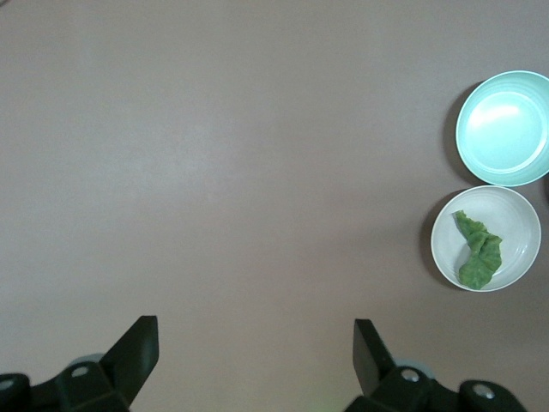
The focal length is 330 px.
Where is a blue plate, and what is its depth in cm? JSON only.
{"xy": [503, 116], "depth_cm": 59.4}
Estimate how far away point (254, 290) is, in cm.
64.8
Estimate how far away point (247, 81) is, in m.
0.600
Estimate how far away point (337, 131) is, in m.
0.608
